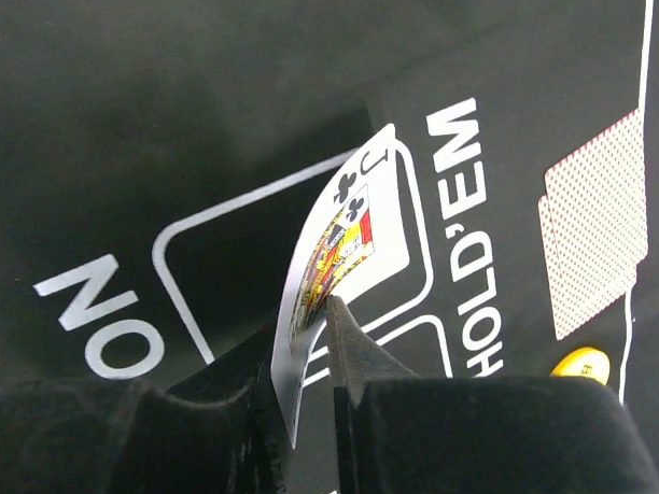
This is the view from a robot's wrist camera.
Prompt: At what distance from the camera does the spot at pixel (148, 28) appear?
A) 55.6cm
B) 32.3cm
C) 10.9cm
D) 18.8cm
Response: C) 10.9cm

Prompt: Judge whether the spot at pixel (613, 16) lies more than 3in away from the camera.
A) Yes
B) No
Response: A) Yes

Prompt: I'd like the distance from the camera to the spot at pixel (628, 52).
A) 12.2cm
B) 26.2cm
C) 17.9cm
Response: C) 17.9cm

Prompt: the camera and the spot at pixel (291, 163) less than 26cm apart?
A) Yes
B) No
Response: A) Yes

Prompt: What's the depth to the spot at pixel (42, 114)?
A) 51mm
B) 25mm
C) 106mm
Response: C) 106mm

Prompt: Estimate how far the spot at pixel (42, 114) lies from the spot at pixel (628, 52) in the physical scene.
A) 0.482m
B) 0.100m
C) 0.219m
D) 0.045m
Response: C) 0.219m

